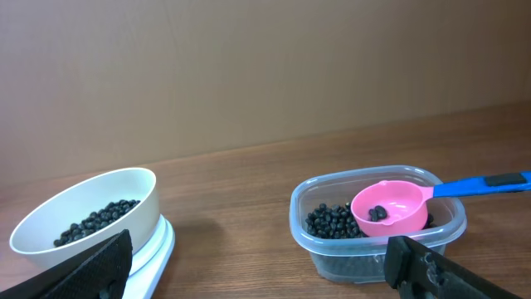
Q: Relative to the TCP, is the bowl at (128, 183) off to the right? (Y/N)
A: N
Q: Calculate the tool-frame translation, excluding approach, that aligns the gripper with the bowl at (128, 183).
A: Move the gripper 20.8 cm left and 14.8 cm down.
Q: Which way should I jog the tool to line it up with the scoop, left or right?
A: Pretty sure it's right.
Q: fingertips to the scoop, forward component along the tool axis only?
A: 18.1 cm forward.
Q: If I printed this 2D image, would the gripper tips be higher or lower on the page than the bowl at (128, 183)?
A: In the 2D image, the gripper tips appear lower than the bowl at (128, 183).
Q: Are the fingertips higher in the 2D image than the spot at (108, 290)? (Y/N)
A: Y.
